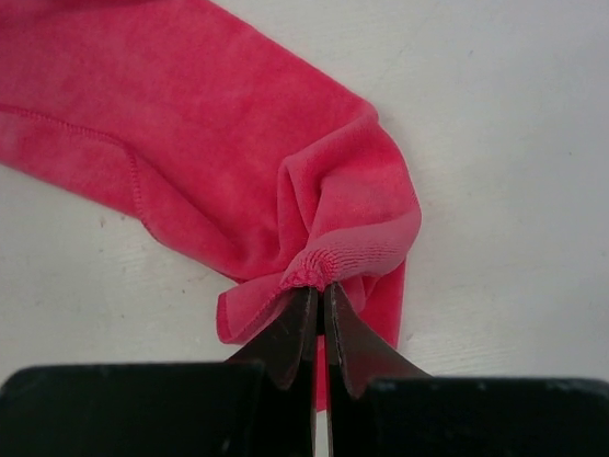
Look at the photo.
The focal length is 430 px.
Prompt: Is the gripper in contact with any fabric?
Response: Yes, it is.

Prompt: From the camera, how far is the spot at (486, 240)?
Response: Somewhere near 11.2 inches.

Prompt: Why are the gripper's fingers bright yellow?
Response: The gripper's fingers are not yellow; they are black.

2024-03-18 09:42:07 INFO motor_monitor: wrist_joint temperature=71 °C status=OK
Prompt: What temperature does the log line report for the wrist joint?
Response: The log line reports a wrist joint temperature of 71 °C.

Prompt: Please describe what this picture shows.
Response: A dark gripper is pinching a bunched pinkish-red cloth that lies on a pale, plain surface.

